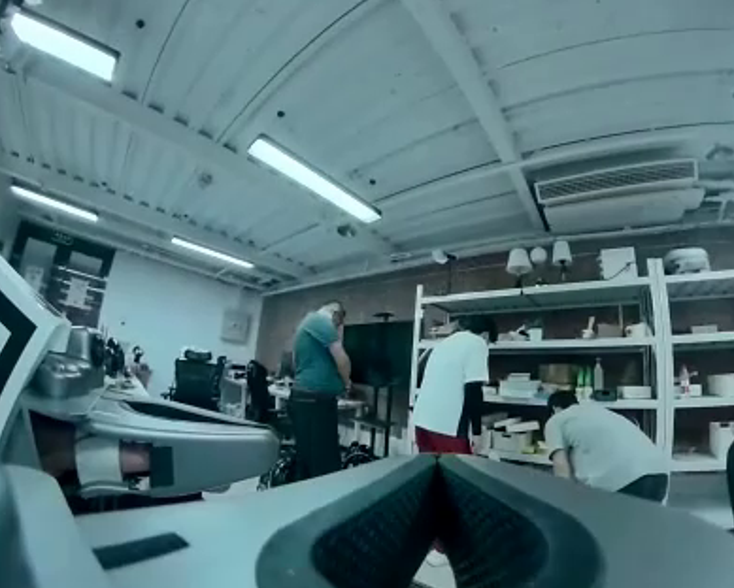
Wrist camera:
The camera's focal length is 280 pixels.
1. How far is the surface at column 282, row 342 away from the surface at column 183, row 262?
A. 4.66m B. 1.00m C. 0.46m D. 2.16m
D
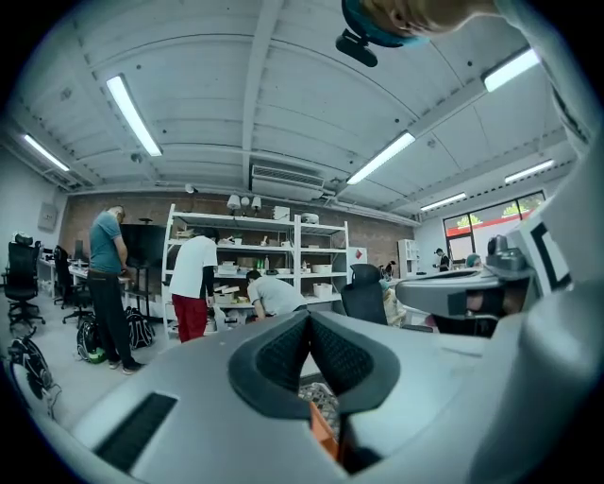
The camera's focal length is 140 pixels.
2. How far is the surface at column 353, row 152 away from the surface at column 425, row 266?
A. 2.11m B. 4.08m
B
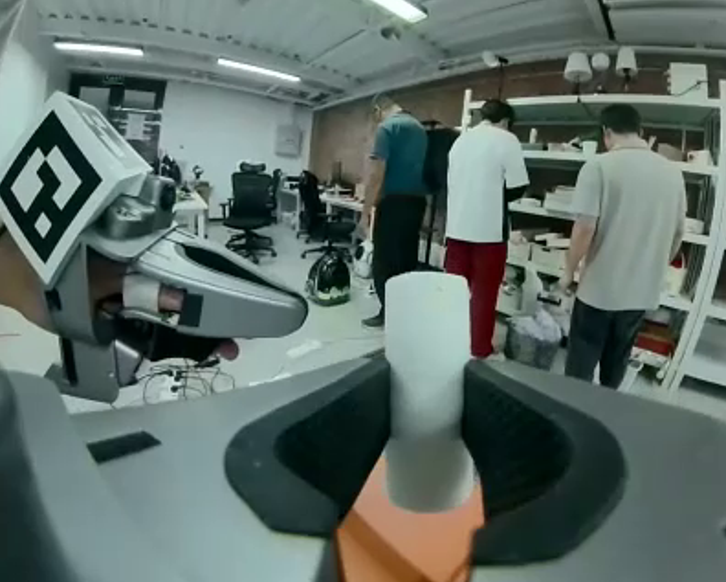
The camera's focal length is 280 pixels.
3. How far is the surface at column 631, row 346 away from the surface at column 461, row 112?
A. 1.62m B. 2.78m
B
